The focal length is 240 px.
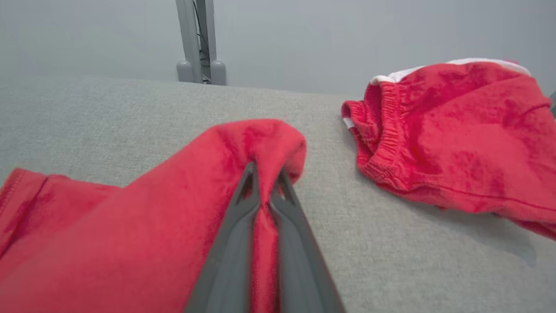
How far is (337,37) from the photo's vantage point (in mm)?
576

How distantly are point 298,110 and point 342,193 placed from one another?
12.5 cm

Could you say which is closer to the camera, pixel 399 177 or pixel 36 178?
pixel 36 178

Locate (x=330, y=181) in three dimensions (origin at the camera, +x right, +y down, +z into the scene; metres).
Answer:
(0.045, 0.021, 0.208)

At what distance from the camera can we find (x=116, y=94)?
27.1cm

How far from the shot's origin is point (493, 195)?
0.170 meters

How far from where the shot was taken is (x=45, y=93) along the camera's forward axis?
0.256 metres

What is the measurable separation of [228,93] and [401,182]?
0.221 meters

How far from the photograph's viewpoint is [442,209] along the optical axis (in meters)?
0.202

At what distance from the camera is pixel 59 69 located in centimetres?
58.9

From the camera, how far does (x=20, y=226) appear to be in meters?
0.120

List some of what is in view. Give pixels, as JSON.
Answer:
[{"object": "garment", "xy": [229, 178]}]

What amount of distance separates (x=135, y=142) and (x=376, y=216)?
0.216 meters

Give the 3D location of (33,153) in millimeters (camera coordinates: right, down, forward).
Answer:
(-209, -3, 187)

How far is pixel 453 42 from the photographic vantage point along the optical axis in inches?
23.02

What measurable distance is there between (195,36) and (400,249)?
0.604 m

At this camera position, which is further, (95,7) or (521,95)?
(95,7)
